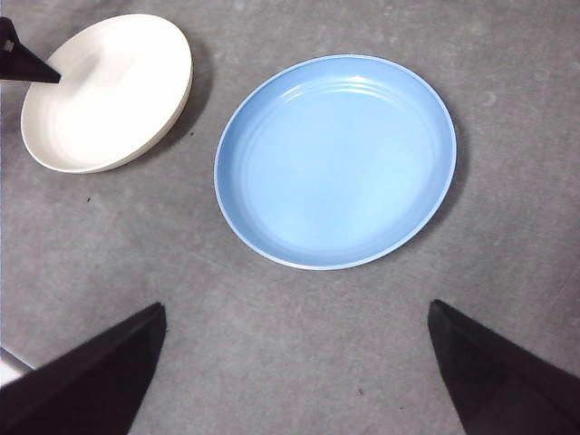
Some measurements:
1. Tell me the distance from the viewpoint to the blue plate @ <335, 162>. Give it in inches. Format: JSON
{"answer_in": 14.0}
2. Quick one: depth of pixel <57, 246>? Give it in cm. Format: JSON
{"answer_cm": 39.7}
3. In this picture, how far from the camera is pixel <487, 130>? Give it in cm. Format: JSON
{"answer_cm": 33.9}
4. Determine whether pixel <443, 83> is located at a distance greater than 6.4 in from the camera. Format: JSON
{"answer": true}
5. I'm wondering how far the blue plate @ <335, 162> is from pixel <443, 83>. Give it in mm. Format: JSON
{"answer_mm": 121}
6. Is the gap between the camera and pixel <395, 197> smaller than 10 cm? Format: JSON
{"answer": false}
